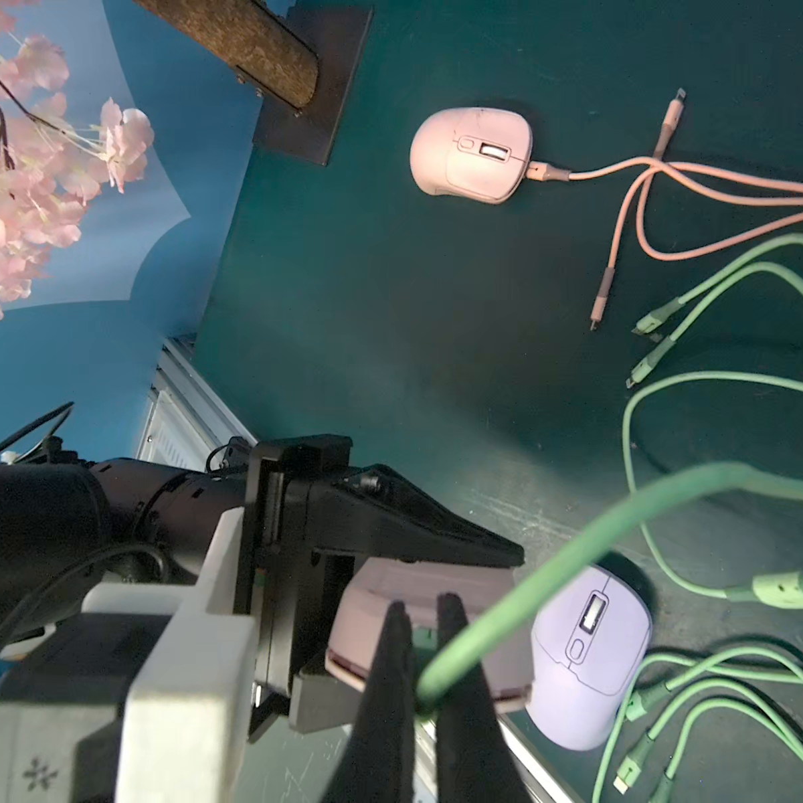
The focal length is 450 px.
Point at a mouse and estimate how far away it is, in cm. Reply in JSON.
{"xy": [591, 631], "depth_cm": 25.8}
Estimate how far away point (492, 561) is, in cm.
15.7
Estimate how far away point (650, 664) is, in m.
0.266
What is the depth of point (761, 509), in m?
0.241
